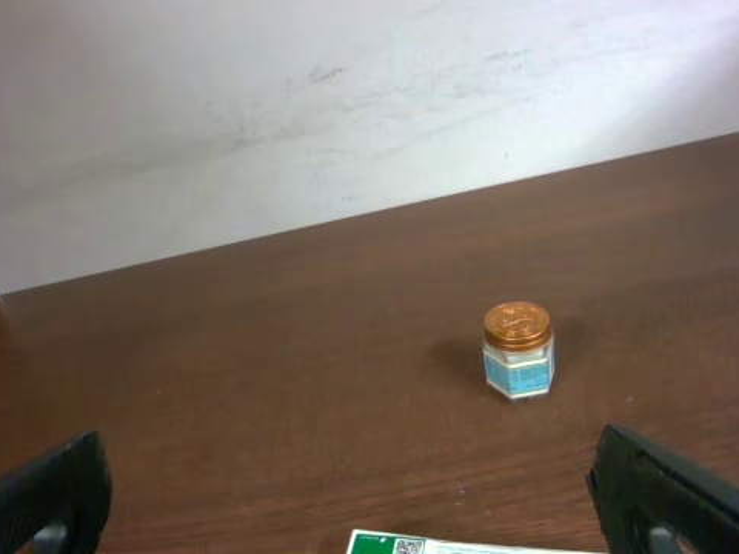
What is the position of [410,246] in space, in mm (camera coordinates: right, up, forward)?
(43, 32, 530)

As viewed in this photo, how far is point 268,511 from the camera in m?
0.29

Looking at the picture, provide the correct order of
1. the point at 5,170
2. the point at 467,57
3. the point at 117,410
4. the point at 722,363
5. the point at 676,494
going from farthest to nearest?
the point at 5,170
the point at 467,57
the point at 117,410
the point at 722,363
the point at 676,494

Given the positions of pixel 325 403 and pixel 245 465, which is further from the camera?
pixel 325 403

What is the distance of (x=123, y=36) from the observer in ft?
1.71

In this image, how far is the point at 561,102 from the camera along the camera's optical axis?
0.57 meters

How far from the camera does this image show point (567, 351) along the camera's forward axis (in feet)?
1.15

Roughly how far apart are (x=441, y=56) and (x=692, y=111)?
0.993ft

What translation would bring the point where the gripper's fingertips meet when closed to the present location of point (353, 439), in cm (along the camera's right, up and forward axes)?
(-0.7, -7.1, 22.8)

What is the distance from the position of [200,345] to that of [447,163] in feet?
1.15

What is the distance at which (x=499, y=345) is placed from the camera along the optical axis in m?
0.30

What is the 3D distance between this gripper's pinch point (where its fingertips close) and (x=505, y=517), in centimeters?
20.0

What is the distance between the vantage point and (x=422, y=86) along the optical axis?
22.02 inches

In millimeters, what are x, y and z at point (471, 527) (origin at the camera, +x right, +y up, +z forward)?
(52, -128, 256)

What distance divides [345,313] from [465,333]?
0.11 meters

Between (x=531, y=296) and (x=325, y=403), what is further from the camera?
(x=531, y=296)

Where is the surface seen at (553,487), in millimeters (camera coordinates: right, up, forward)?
(98, -112, 266)

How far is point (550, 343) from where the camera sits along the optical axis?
0.30 metres

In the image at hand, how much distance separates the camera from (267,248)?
1.981ft

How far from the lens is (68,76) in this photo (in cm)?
53.9

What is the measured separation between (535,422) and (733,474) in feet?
0.32

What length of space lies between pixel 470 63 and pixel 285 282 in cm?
31.2

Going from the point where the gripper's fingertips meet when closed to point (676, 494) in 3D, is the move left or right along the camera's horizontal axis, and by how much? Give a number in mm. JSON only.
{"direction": "right", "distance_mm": 48}

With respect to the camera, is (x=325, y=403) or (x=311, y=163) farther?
(x=311, y=163)

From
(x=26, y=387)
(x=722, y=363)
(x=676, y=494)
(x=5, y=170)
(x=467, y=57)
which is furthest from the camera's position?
(x=5, y=170)

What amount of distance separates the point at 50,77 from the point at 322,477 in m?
0.53

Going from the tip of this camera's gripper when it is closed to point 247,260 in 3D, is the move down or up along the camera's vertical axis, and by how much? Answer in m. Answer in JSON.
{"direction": "up", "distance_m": 0.053}
